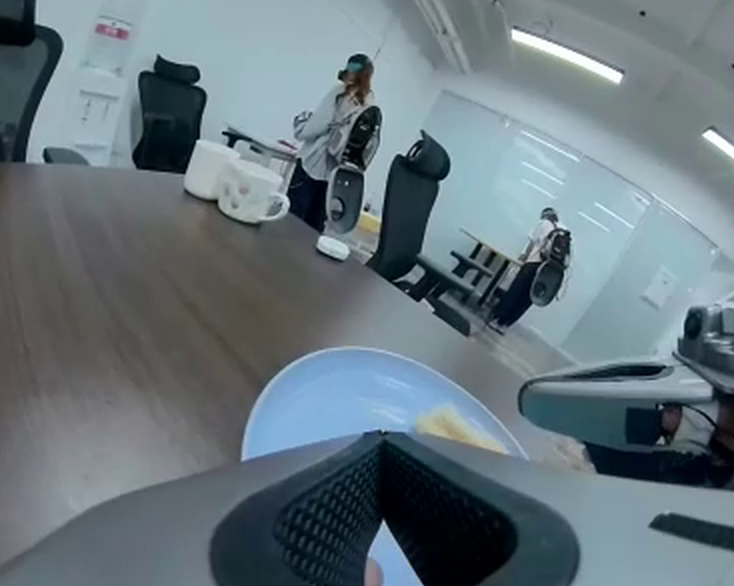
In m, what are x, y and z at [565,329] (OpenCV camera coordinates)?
(2.981, 0.555, 4.052)

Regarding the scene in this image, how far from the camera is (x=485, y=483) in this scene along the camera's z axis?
65 millimetres

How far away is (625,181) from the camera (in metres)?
3.488

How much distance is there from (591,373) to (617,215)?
5.073 m

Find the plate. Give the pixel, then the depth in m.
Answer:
[327, 385], 0.266 m

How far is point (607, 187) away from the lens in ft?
11.902

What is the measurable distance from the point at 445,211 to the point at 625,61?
363.3 centimetres

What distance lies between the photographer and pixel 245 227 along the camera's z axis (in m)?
0.510

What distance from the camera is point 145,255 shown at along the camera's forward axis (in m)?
0.312

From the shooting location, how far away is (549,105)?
152.03 inches

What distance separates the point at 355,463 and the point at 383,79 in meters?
4.680

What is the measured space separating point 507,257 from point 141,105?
13.368 feet

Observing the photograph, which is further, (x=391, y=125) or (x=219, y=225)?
(x=391, y=125)

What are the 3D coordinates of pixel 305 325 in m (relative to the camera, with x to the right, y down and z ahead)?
(-0.073, 0.037, 0.350)

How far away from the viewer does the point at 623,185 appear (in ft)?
11.517

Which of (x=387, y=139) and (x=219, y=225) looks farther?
(x=387, y=139)

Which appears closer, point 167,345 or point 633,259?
point 167,345

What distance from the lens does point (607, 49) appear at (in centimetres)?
281.1
